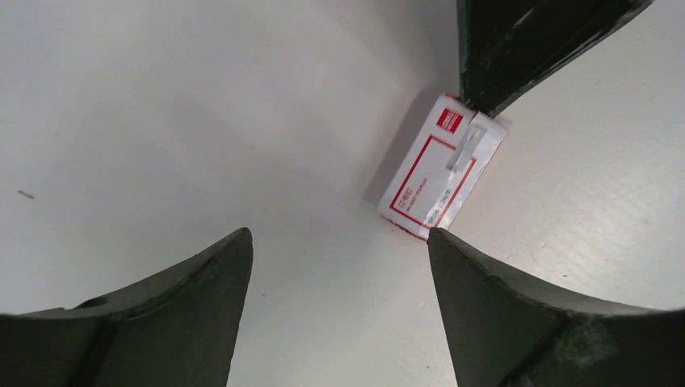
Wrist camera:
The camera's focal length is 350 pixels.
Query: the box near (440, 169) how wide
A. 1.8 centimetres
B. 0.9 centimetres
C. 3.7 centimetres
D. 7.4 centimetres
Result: C. 3.7 centimetres
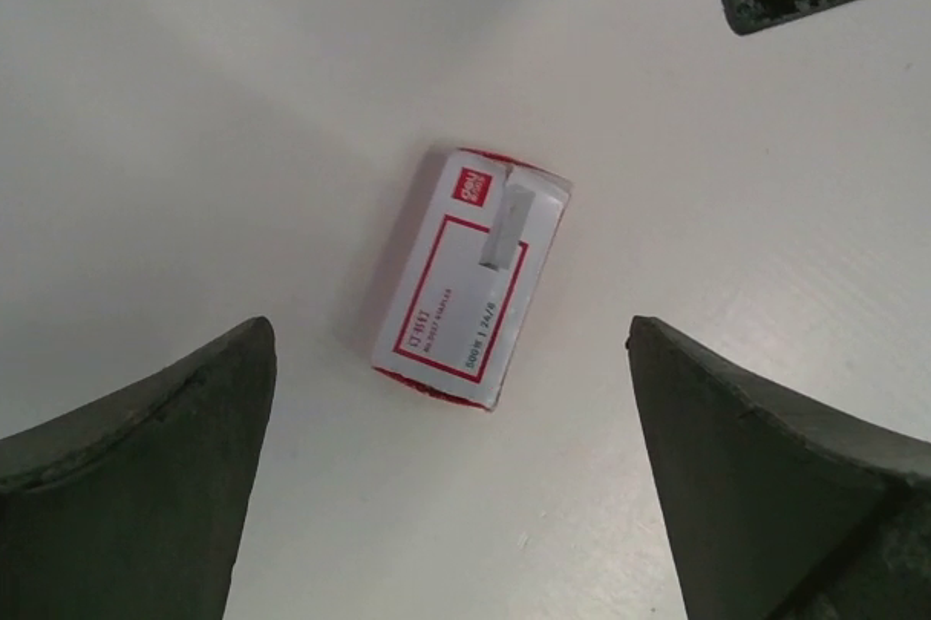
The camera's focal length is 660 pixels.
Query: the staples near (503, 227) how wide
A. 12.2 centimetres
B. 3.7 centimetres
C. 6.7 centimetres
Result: B. 3.7 centimetres
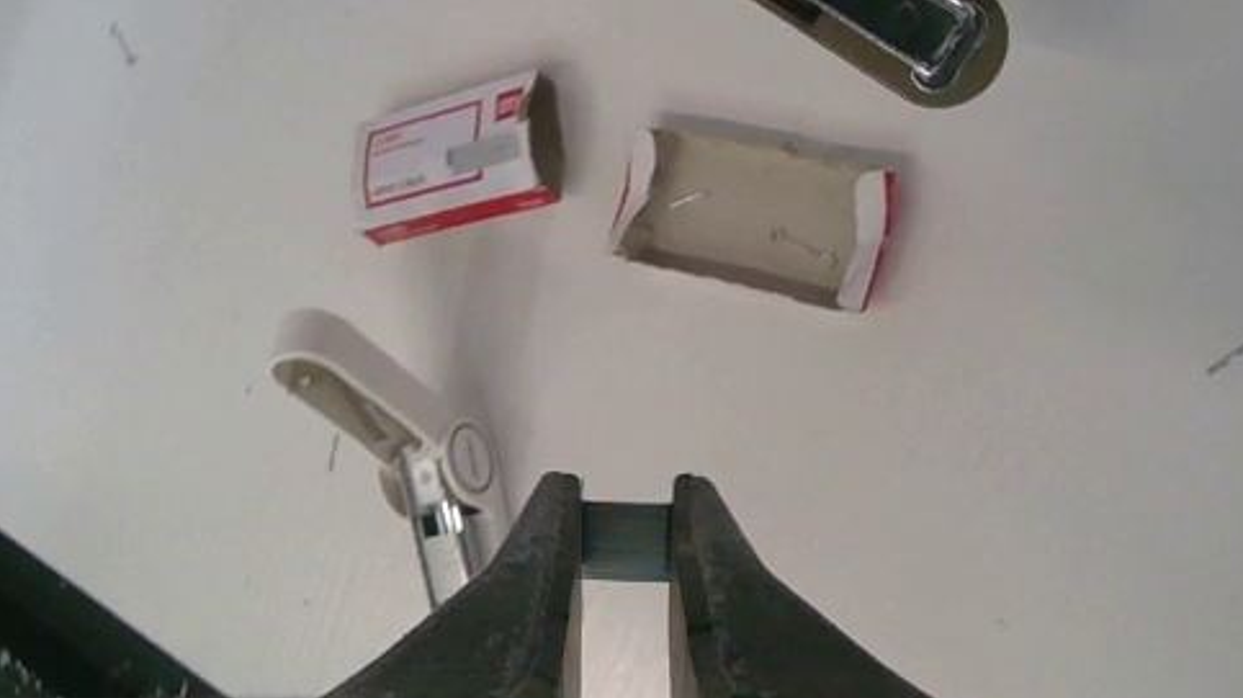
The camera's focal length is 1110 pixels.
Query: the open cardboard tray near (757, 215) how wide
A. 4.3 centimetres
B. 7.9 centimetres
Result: A. 4.3 centimetres
